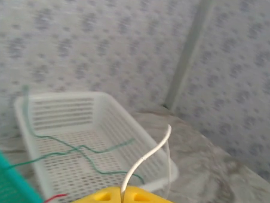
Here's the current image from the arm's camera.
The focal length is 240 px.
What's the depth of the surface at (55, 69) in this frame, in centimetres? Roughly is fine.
58 cm
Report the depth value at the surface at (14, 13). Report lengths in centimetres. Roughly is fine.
46 cm
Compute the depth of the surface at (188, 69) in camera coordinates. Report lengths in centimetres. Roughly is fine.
91 cm
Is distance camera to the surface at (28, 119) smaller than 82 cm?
Yes
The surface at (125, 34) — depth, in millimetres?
678 mm
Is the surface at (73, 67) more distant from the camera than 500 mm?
Yes
